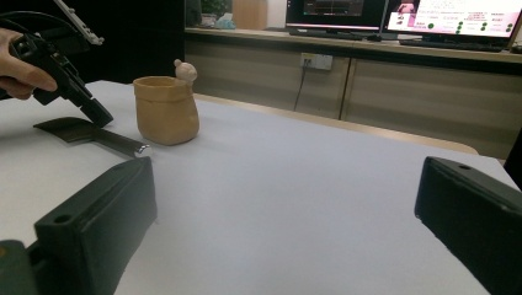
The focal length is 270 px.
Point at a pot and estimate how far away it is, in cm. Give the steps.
Position in the image: (166, 111)
Opposite edges: (135, 106), (194, 100)
Apparent size = √((194 - 135)² + (106 - 100)²) = 59 px
Real size ≈ 7.6 cm
Depth = focal length × real size / apparent size = 270 × 7.6 / 59 = 34.8 cm
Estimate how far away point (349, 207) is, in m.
0.26
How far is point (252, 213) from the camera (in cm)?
24.3
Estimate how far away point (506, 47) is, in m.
1.34
